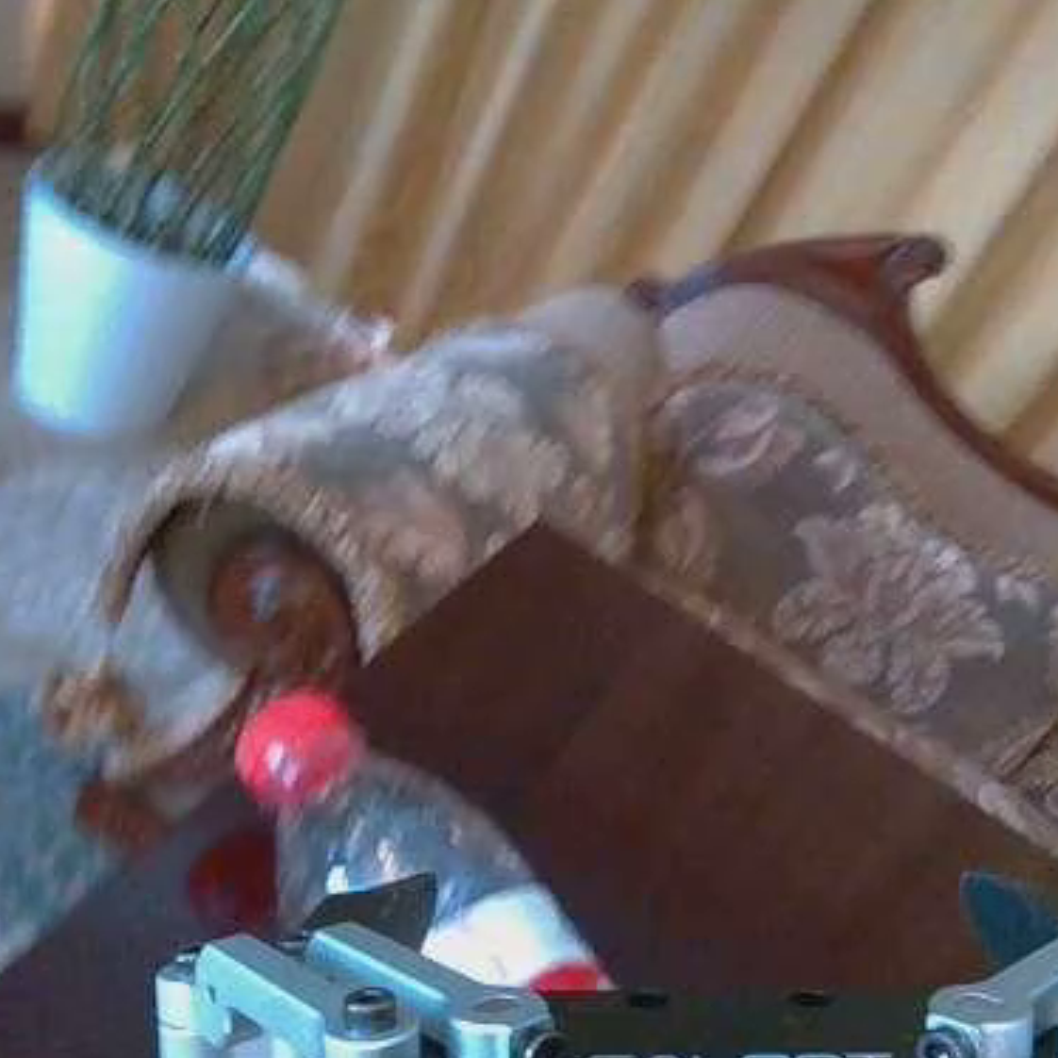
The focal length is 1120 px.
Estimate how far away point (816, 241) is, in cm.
160.2
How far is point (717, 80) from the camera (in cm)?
202.4
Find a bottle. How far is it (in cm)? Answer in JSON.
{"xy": [369, 821], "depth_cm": 29.6}
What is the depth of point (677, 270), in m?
2.186
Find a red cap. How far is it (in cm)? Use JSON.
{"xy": [298, 748], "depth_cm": 31.0}
